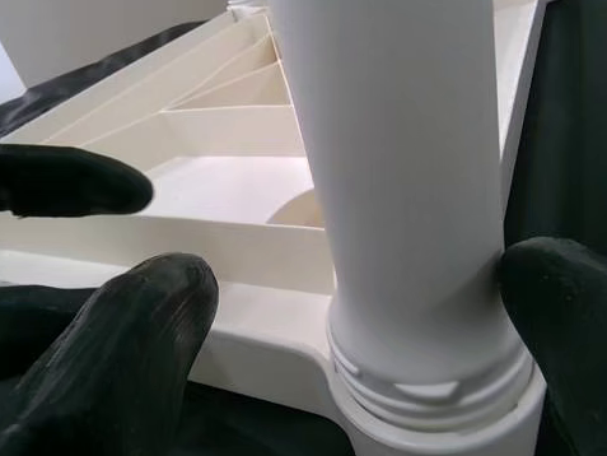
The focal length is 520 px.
What's the camera depth reading for the point at column 388, row 455, in centimeters? A rough figure will do. Don't use digits.
Eleven centimetres.

What's the z-distance of the point at column 251, row 80 from the camera, in centimeters? A rough figure will do. Don't use digits.
Thirty-five centimetres.

Estimate how far the point at column 446, row 78 lies from the point at column 251, row 80 in the physical scene. [centimeters] A rough figure will do. Don't use digits.
Twenty-nine centimetres.

Need depth of the point at column 423, row 171 from the camera. [centimeters] A rough figure will do. Don't use digits.
Eight centimetres.

How far does the point at column 269, row 342 lie from the point of view of this shot, in centimeters? A rough figure will do. Don't use digits.
Fourteen centimetres.

